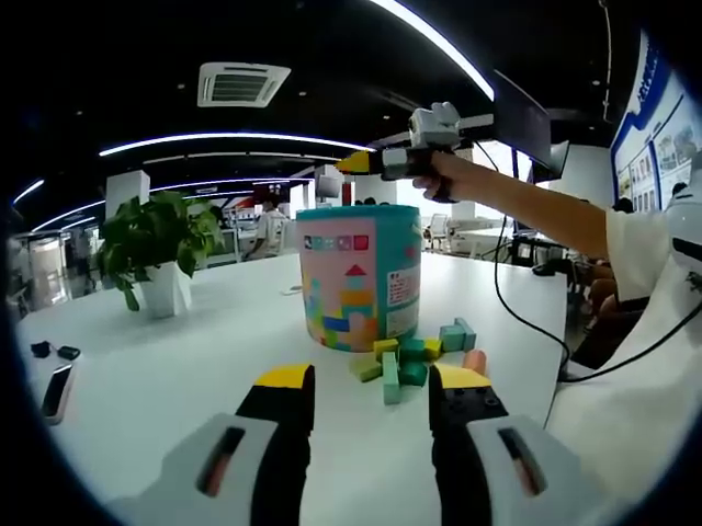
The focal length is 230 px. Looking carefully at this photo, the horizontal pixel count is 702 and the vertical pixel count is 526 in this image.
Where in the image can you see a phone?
(56, 390)

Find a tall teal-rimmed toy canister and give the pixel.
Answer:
(359, 276)

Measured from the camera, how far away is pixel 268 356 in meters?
0.303

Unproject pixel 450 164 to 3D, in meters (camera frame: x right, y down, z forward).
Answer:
(0.119, -0.144, 0.288)

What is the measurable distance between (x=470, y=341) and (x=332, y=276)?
212mm

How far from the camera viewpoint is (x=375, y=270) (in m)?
0.295

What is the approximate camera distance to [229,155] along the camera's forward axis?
14.610 feet

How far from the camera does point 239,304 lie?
0.505 meters

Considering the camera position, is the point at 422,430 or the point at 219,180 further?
the point at 219,180

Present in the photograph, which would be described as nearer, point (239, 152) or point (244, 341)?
point (244, 341)

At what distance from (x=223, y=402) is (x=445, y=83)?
384.8 cm

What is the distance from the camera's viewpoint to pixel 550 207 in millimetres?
232

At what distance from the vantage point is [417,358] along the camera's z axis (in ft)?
0.875

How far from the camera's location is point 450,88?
100.29 inches

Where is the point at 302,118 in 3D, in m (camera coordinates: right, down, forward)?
(-1.165, -2.720, 3.503)

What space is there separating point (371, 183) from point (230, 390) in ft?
20.713

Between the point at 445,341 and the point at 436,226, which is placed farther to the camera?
the point at 436,226

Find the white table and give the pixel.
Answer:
(165,373)

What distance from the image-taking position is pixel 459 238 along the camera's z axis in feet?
14.489

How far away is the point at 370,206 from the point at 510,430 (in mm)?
262

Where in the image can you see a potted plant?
(159, 247)
